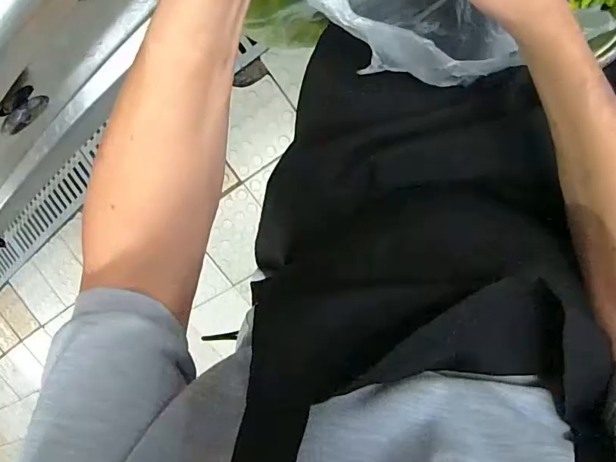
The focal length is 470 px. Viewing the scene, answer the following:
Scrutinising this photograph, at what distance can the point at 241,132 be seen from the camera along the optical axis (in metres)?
1.04

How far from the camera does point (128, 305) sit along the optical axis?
0.25 metres

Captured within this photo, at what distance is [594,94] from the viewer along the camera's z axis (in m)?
0.23

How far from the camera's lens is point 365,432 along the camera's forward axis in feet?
0.66

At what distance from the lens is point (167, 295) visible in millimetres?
281

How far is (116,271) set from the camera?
10.25 inches

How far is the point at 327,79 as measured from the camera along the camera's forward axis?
1.365ft

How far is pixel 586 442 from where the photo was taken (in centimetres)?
23.1

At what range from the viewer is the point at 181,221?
268 mm
